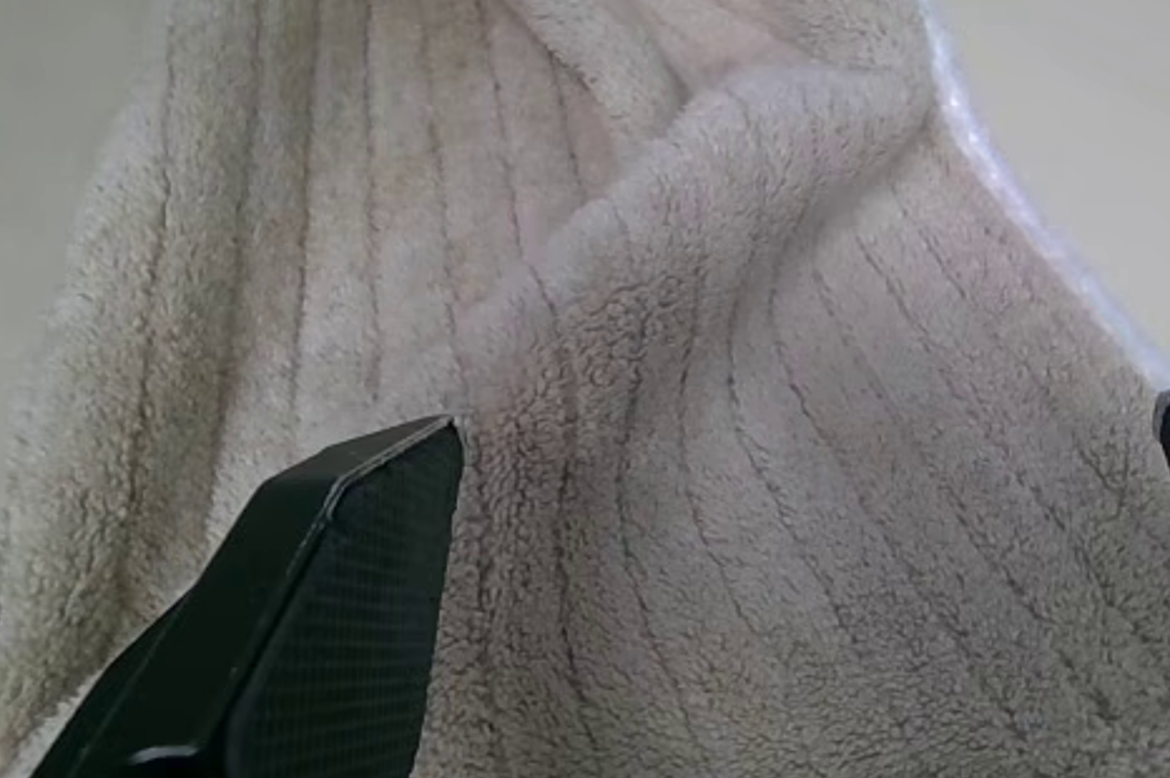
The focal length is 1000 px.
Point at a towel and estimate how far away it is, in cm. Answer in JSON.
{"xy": [546, 121], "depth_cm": 16.5}
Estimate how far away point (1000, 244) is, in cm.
14.9
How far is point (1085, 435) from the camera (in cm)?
12.6
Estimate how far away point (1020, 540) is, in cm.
12.0
